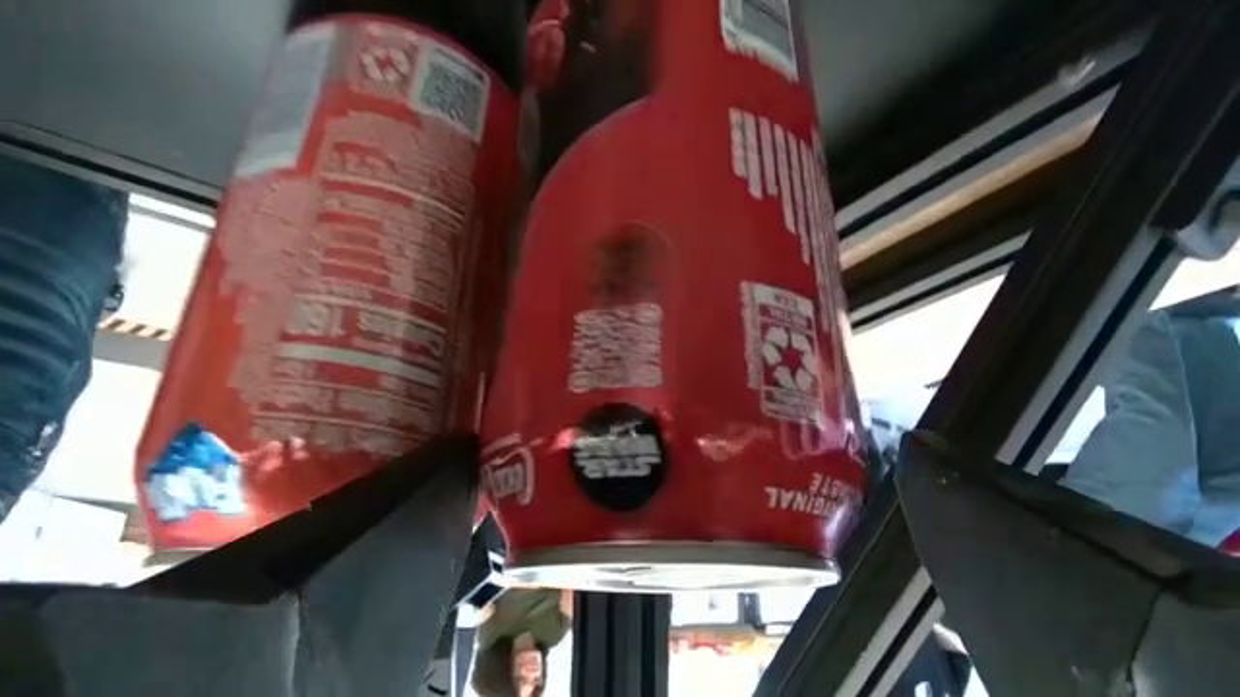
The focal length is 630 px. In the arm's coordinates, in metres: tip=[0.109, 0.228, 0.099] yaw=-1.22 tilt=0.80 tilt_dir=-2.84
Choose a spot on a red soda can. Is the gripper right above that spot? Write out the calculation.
Red soda can: pixel (673, 465)
Where the gripper would land: (699, 12)
Offset right in the picture ≈ -0.004 m
Offset up in the picture ≈ 0.024 m (as if seen from straight overhead; perspective puts the point's pixel below the landing spot)
Picture right, in the arm's axes = (cos(yaw), sin(yaw)) = (cos(-1.22), sin(-1.22)) = (0.344, -0.939)
Picture up, in the arm's axes = (-sin(yaw), cos(yaw)) = (0.939, 0.344)
Move = offset right × picture right + offset up × picture up = -0.004 × (0.344, -0.939) + 0.024 × (0.939, 0.344) = (0.021, 0.012) m
New position = tip + move = (0.109, 0.228) + (0.021, 0.012) = (0.130, 0.240) m
Length of the move = √(0.021² + 0.012²) = 0.024 m
Lined up (within 0.02 m)? 0.024 ≥ 0.02, so no
